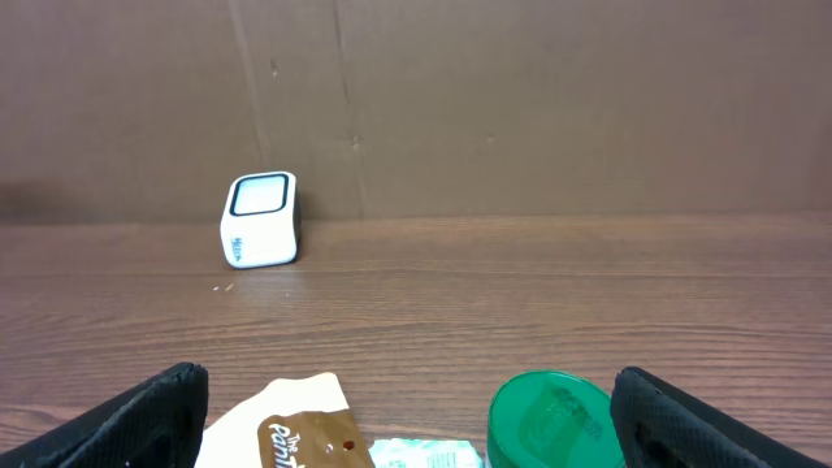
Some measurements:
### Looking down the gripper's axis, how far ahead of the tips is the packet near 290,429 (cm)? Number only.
11.9

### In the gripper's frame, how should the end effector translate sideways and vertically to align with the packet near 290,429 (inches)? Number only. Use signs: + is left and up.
3.1, -6.1

